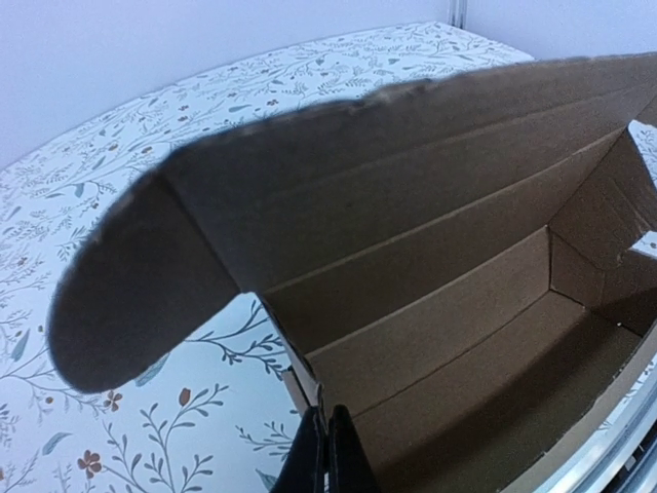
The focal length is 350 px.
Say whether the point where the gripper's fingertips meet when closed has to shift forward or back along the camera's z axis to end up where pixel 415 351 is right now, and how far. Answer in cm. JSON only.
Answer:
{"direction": "forward", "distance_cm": 7.1}

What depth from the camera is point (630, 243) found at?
136 millimetres

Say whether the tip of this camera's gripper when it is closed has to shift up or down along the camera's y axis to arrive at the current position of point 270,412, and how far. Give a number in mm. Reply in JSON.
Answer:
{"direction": "down", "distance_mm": 42}

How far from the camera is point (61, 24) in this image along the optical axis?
37.9 cm

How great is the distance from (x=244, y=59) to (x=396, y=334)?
0.60 metres

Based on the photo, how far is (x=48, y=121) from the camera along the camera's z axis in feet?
1.53

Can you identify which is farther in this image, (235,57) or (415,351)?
(235,57)

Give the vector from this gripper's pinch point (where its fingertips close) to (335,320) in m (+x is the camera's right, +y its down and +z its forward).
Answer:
(0.003, -0.023, 0.034)

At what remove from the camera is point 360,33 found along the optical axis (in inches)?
24.63

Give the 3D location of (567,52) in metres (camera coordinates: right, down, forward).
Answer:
(0.458, -0.357, 0.488)

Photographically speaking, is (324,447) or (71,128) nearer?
(324,447)

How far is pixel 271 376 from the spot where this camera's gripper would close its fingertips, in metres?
0.11

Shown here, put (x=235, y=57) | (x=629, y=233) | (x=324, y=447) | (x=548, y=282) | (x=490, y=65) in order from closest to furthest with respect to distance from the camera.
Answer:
(x=324, y=447), (x=629, y=233), (x=548, y=282), (x=490, y=65), (x=235, y=57)

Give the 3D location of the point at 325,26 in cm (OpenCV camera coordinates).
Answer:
(0.1, -42.7, 60.7)

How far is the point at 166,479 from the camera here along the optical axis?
0.494ft

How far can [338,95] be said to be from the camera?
425 millimetres

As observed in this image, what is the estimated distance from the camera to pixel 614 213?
13.9 centimetres

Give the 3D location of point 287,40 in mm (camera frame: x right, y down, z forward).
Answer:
(-72, -386, 597)

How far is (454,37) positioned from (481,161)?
0.68m

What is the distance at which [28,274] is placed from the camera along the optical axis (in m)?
0.27

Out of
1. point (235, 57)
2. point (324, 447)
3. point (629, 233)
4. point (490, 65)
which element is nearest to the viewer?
point (324, 447)

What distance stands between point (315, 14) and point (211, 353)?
63.6cm

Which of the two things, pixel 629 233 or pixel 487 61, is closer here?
pixel 629 233

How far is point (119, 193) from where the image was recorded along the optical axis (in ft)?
1.09

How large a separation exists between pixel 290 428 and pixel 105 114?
598mm

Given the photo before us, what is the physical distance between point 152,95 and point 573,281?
0.64 meters

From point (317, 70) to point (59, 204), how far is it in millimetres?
409
